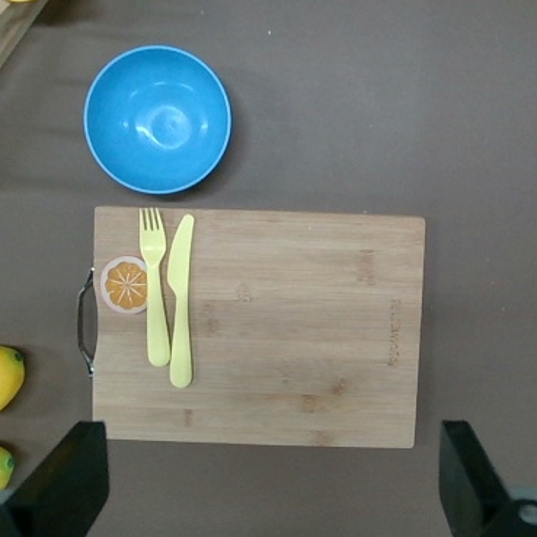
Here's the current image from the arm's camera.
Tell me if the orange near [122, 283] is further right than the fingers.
nope
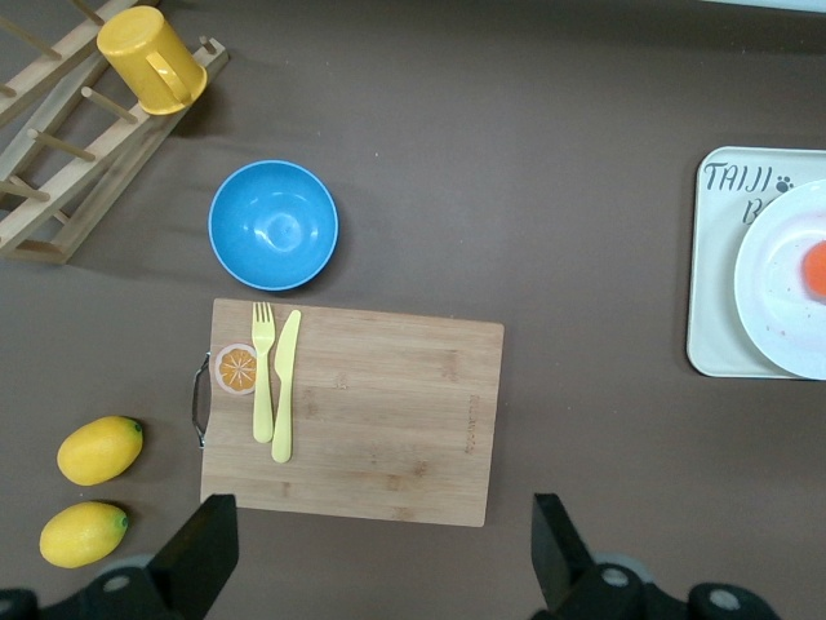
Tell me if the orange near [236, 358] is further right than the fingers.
nope
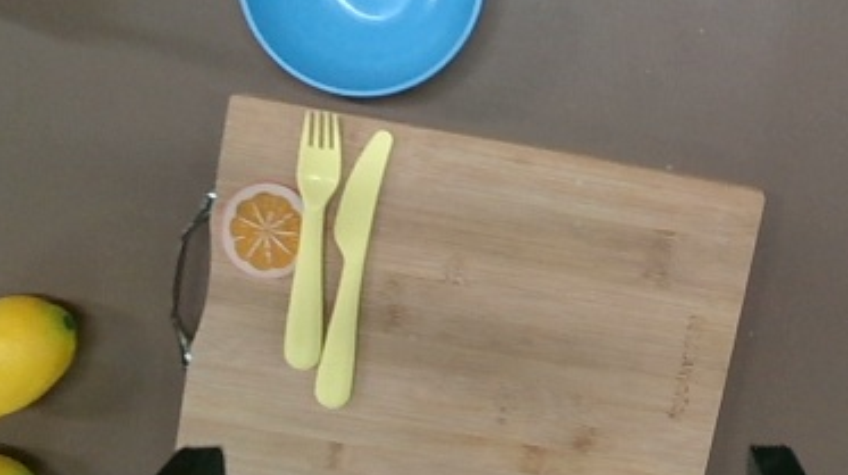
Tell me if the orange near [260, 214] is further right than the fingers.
nope
